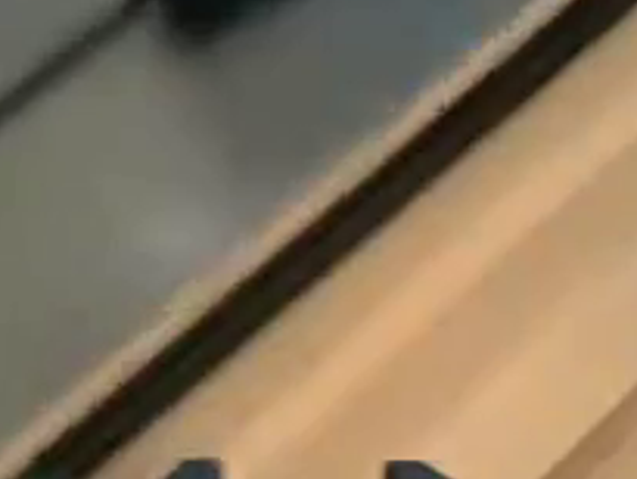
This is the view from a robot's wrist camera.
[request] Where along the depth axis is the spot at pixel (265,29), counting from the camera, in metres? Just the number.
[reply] 1.701
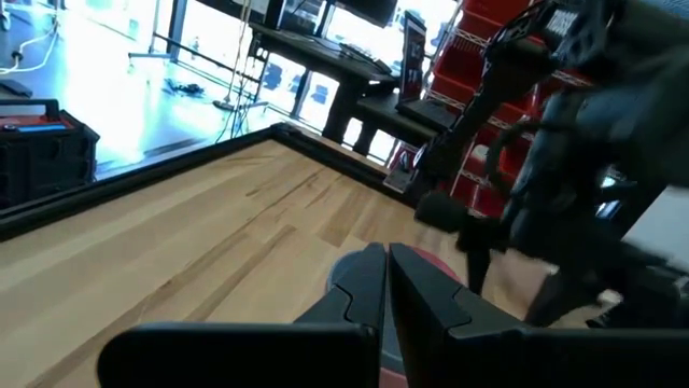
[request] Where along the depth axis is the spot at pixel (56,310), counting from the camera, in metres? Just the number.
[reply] 0.289
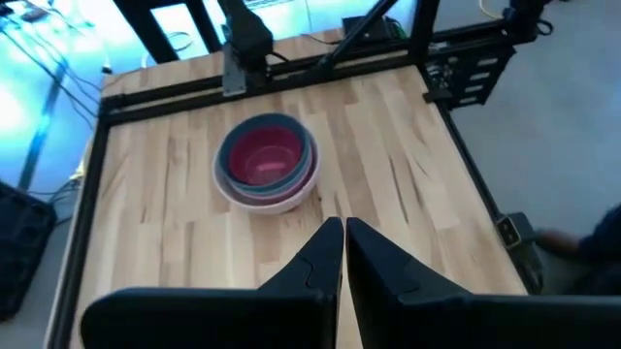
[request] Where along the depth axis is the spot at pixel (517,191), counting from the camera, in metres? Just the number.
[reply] 1.516
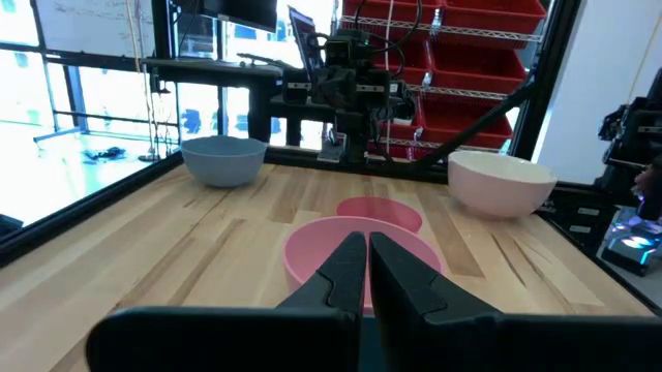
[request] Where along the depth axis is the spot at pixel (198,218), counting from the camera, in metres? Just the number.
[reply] 0.483
